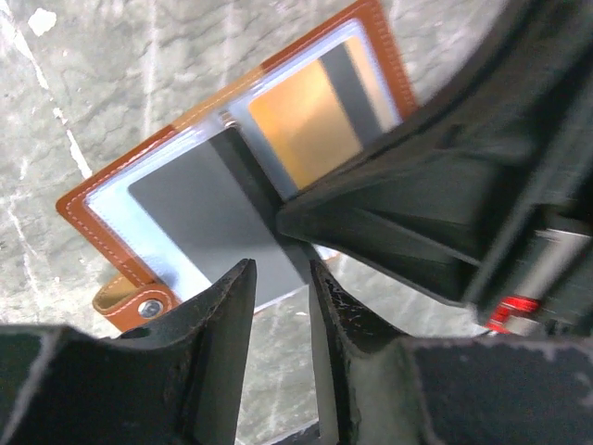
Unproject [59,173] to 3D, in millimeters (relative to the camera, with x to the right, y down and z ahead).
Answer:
(-94, -20, 144)

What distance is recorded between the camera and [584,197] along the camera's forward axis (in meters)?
0.099

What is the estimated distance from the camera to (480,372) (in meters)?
0.033

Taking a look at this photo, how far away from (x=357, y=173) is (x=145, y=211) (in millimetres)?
90

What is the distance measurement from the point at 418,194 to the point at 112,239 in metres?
0.127

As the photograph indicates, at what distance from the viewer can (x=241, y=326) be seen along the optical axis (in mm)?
118

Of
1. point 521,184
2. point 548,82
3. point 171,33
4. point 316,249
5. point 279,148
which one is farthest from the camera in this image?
point 316,249

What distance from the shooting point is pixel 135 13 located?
13.3cm

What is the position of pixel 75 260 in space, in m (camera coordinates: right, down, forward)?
(-0.097, 0.015, 0.158)

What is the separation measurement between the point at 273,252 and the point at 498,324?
100 mm

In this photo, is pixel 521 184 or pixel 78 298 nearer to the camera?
pixel 521 184

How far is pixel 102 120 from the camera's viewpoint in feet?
0.465

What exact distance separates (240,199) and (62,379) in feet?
0.435

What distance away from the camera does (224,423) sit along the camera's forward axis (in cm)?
9.7

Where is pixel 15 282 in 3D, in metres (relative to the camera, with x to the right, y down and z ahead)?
(-0.120, 0.024, 0.153)

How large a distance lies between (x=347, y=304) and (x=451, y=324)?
0.195m

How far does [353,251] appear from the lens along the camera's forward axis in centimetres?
14.7

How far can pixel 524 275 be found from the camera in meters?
0.105

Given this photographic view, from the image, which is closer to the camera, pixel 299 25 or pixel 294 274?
pixel 299 25

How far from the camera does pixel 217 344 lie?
0.085 metres

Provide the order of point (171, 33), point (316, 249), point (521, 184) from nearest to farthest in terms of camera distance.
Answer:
point (521, 184)
point (171, 33)
point (316, 249)

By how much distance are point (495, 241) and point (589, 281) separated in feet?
0.082

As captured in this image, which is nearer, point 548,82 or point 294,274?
point 548,82
